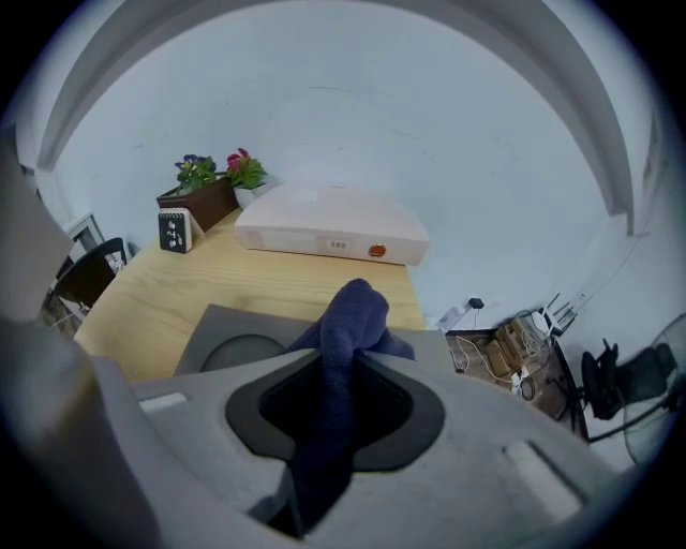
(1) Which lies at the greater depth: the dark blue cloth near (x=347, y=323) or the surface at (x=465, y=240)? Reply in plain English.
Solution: Of the dark blue cloth near (x=347, y=323) and the surface at (x=465, y=240), the one farther from the camera is the surface at (x=465, y=240).
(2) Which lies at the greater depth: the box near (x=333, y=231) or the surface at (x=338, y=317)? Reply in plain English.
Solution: Of the box near (x=333, y=231) and the surface at (x=338, y=317), the one farther from the camera is the box near (x=333, y=231).
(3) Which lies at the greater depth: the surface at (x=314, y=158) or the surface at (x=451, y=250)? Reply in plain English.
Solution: Of the surface at (x=314, y=158) and the surface at (x=451, y=250), the one farther from the camera is the surface at (x=451, y=250).
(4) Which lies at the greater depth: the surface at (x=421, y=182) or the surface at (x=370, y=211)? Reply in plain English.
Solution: Of the surface at (x=421, y=182) and the surface at (x=370, y=211), the one farther from the camera is the surface at (x=421, y=182).
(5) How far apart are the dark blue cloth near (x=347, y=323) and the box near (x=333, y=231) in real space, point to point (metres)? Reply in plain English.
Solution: The direct distance between the dark blue cloth near (x=347, y=323) and the box near (x=333, y=231) works out to 0.169 m.
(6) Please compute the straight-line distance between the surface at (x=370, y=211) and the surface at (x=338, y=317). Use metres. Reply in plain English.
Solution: The estimated distance from the surface at (x=338, y=317) to the surface at (x=370, y=211) is 0.251 m.
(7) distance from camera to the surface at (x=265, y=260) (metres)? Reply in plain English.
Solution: Measured from the camera, the surface at (x=265, y=260) is 0.261 m away.
